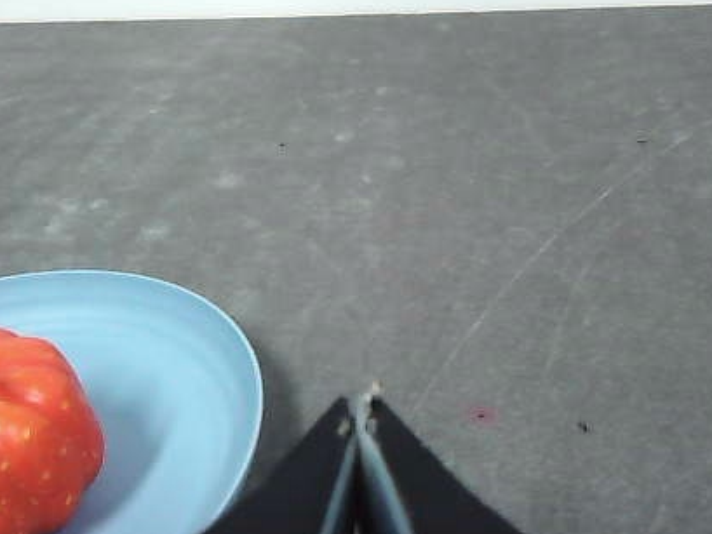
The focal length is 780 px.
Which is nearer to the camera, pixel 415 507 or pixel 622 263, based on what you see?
pixel 415 507

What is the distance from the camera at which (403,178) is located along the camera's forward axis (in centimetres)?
45.9

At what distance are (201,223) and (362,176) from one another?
100 mm

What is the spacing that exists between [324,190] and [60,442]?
9.67 inches

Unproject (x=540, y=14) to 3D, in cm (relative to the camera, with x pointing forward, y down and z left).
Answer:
(70.5, -22.7, -16.5)

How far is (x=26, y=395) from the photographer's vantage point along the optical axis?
0.791ft

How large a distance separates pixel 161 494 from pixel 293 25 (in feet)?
1.795

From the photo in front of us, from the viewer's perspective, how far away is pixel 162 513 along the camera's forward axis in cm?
26.4

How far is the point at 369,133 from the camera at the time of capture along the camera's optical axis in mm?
515

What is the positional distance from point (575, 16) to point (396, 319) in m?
0.458

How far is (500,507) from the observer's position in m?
0.262

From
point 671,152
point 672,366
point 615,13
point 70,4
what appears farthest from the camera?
point 70,4

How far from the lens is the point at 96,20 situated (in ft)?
2.568

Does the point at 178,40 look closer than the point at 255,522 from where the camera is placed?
No

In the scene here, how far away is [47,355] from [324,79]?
1.299 ft

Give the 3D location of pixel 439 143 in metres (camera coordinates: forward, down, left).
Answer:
(0.495, -0.078, -0.053)

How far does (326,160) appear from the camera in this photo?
48.4 cm

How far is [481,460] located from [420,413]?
32 mm

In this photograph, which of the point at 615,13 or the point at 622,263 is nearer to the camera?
the point at 622,263

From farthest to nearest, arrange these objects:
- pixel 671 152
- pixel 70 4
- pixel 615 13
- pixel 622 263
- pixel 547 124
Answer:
pixel 70 4 > pixel 615 13 > pixel 547 124 > pixel 671 152 > pixel 622 263

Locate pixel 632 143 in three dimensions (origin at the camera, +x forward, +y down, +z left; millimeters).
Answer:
(477, -75, -168)

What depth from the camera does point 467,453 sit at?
0.282 m

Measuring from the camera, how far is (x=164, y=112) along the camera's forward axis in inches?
22.33
